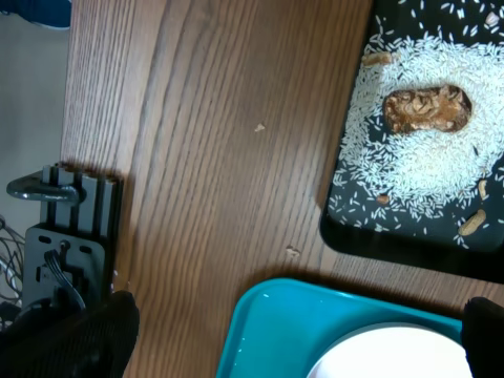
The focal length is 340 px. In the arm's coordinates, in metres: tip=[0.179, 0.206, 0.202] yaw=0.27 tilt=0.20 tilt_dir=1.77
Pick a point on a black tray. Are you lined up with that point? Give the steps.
Black tray: at (502, 258)
Going straight down, the gripper lands at: (296, 165)
Offset right in the image ≈ 0.188 m
Offset up in the image ≈ -0.081 m
Image right, in the arm's axes = (cos(yaw), sin(yaw)) = (cos(0.27), sin(0.27)) = (0.964, 0.267)
Image up, in the arm's axes = (-sin(yaw), cos(yaw)) = (-0.267, 0.964)
Move = offset right × image right + offset up × image up = 0.188 × (0.964, 0.267) + (-0.081) × (-0.267, 0.964) = (0.203, -0.028) m
New position = tip + move = (0.179, 0.206) + (0.203, -0.028) = (0.382, 0.178) m
Length of the move = √(0.203² + (-0.028)²) = 0.205 m
Lined up (within 0.02 m)? 0.205 ≥ 0.02, so no
